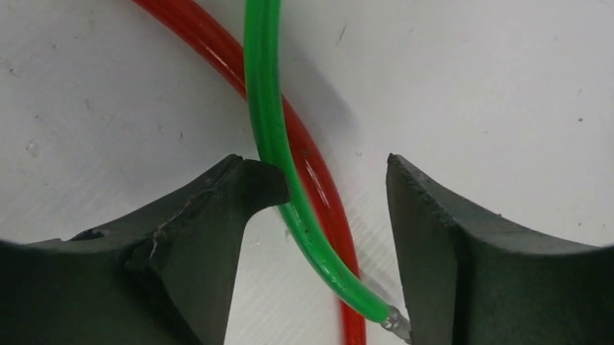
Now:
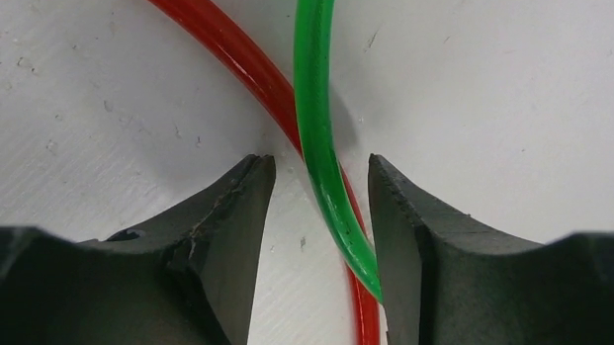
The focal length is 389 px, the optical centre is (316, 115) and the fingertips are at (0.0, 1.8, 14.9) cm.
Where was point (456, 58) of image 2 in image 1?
[420, 49]
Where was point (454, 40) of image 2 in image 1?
[417, 31]
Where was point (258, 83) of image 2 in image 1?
[239, 77]
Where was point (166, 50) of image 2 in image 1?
[147, 47]
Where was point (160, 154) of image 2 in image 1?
[144, 152]
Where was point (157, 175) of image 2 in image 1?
[141, 174]
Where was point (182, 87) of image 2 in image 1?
[164, 83]
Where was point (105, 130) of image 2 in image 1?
[87, 129]
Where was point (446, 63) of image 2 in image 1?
[412, 54]
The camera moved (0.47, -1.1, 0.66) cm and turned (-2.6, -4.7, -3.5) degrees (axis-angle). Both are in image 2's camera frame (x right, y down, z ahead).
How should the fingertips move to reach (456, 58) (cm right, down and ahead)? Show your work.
Match in image 1: (420, 49)
Lens distortion: small
With the camera's turn undone = (420, 49) rotated by (2.6, 4.7, 3.5) degrees = (461, 36)
Disparity in y = 36 − 58 = -22 px
Pixels from centre = 36 − 115 = -79 px
Depth = (focal length × move down − pixels from centre × move ahead) ÷ disparity = (389 × (-1.1) − (-79) × 0.66) ÷ (-22) = (-427.9 − (-52.14)) ÷ (-22) = -375.76 ÷ (-22) = 17.1 cm
Right of the camera = (x − centre x) × depth ÷ focal length = (456 − 316) × 17.1 ÷ 389 = 6.2 cm
Down from the camera = (y − centre y) × depth ÷ focal length = (58 − 115) × 17.1 ÷ 389 = -2.5 cm
From the fingertips = (right, down, depth) − fingertips = (6.2, -2.5, 17.1) − (0.0, 1.8, 14.9) = (6.2, -4.3, 2.2) cm
Between the fingers? no
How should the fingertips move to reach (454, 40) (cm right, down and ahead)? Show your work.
Match in image 1: (417, 31)
Lens distortion: small
With the camera's turn undone = (417, 31) rotated by (2.6, 4.7, 3.5) degrees = (459, 17)
Disparity in y = 17 − 40 = -23 px
Pixels from centre = 17 − 115 = -98 px
Depth = (focal length × move down − pixels from centre × move ahead) ÷ disparity = (389 × (-1.1) − (-98) × 0.66) ÷ (-23) = (-427.9 − (-64.68)) ÷ (-23) = -363.22 ÷ (-23) = 15.8 cm
Right of the camera = (x − centre x) × depth ÷ focal length = (454 − 316) × 15.8 ÷ 389 = 5.6 cm
Down from the camera = (y − centre y) × depth ÷ focal length = (40 − 115) × 15.8 ÷ 389 = -3.0 cm
From the fingertips = (right, down, depth) − fingertips = (5.6, -3.0, 15.8) − (0.0, 1.8, 14.9) = (5.6, -4.8, 0.9) cm
Between the fingers? no
